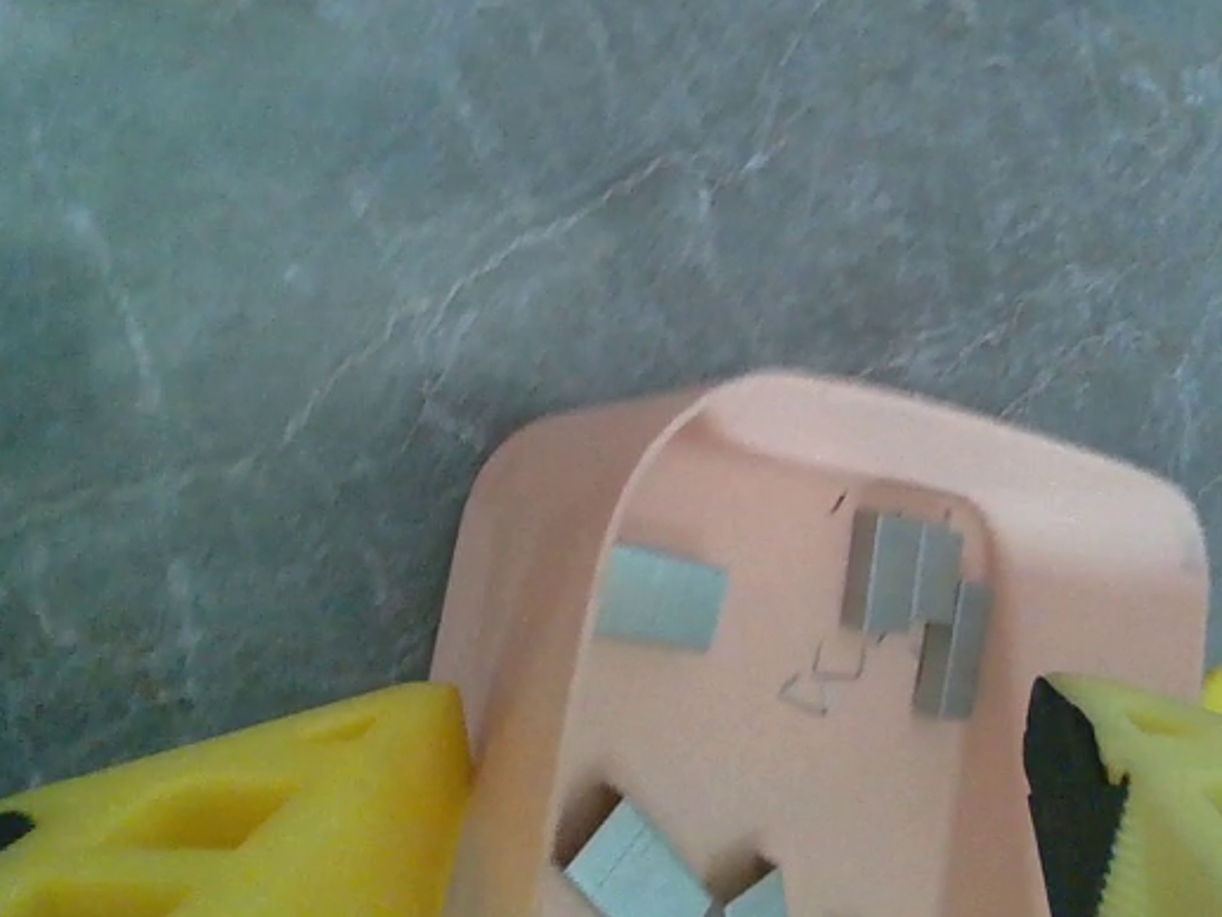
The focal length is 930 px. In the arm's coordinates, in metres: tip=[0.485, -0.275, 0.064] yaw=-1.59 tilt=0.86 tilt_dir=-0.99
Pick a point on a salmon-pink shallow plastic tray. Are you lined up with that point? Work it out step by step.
Salmon-pink shallow plastic tray: at (889, 814)
Where the gripper would land if lowered straight down: (523, 637)
Offset right in the image ≈ 0.074 m
Offset up in the image ≈ -0.048 m
Image right, in the arm's axes = (cos(yaw), sin(yaw)) = (cos(-1.59), sin(-1.59)) = (-0.019, -1.000)
Image up, in the arm's axes = (-sin(yaw), cos(yaw)) = (1.000, -0.019)
Move = offset right · image right + offset up · image up = 0.074 · (-0.019, -1.000) + (-0.048) · (1.000, -0.019) = (-0.049, -0.073) m
Goal = tip + move = (0.485, -0.275) + (-0.049, -0.073) = (0.436, -0.348) m
Length of the move = √((-0.049)² + (-0.073)²) = 0.088 m
Lined up (within 0.02 m)? 0.088 ≥ 0.02, so no
